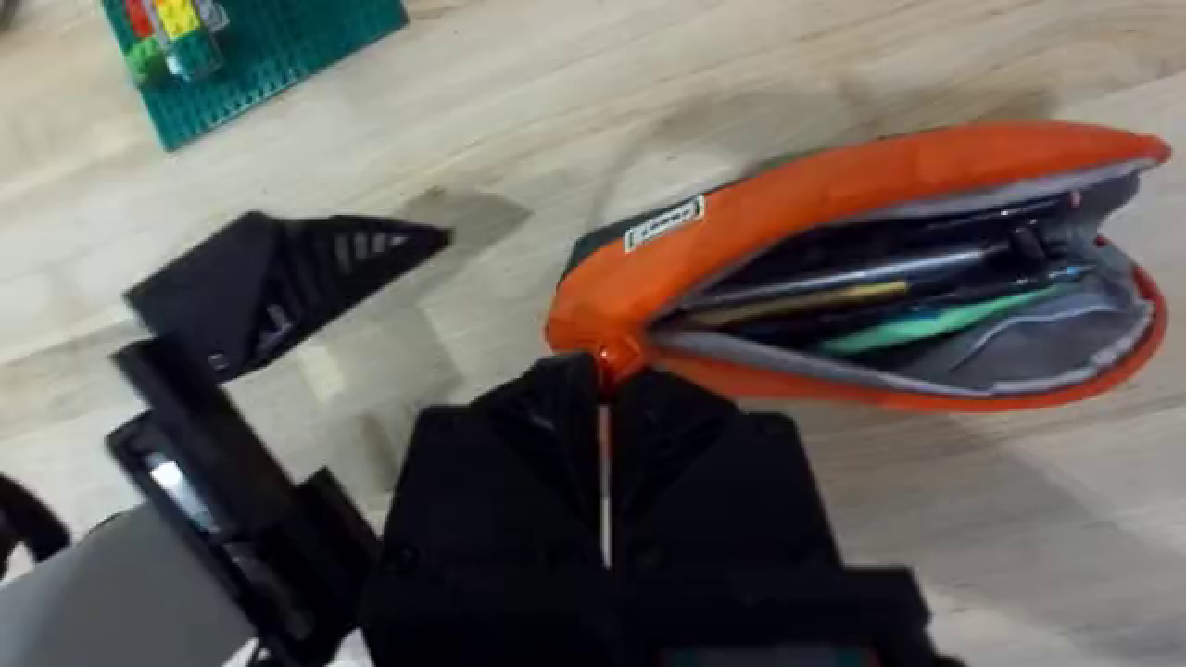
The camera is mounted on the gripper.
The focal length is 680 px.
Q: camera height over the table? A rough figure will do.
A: 329 mm
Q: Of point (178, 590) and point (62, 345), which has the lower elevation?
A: point (62, 345)
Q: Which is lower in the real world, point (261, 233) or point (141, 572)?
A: point (261, 233)
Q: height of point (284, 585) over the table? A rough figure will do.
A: 154 mm
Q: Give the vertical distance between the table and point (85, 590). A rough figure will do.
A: 189 mm
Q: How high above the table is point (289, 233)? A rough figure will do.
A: 126 mm
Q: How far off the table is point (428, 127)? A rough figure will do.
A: 0 mm
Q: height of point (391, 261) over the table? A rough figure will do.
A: 104 mm
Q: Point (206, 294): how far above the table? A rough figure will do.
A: 139 mm
